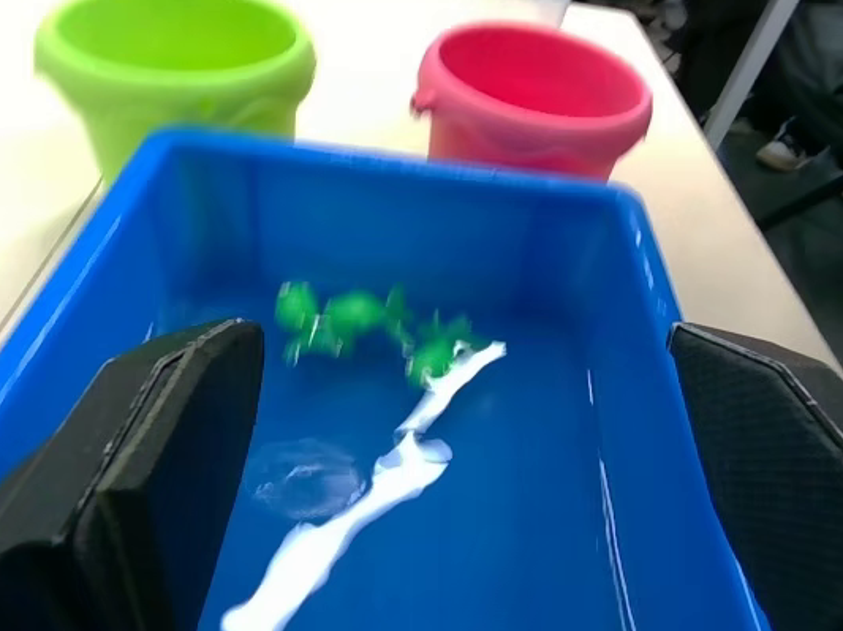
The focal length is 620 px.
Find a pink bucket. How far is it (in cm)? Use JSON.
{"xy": [551, 94], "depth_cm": 35.7}
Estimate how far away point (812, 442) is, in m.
0.064
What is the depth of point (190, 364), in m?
0.070
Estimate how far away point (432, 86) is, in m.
0.283
